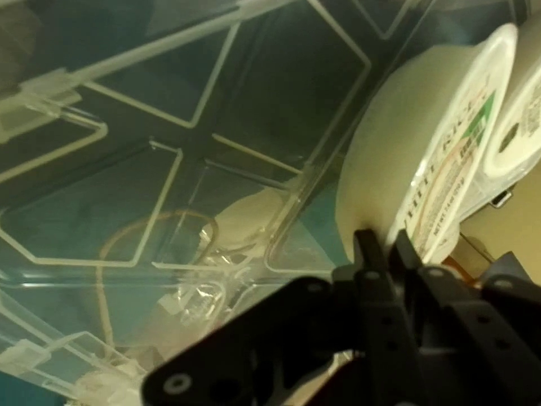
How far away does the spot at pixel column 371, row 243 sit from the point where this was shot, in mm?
It's 151 millimetres away.
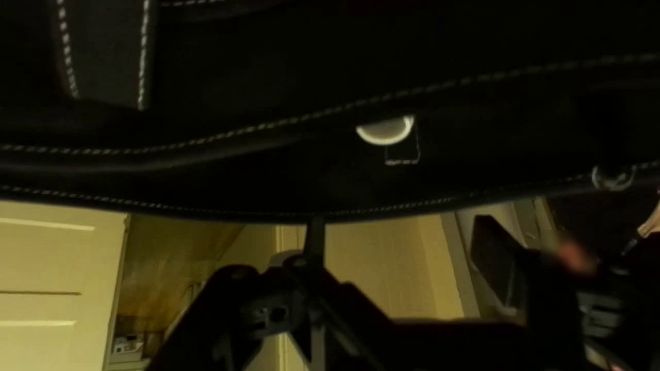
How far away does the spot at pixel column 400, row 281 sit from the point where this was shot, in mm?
It's 1896 millimetres away.
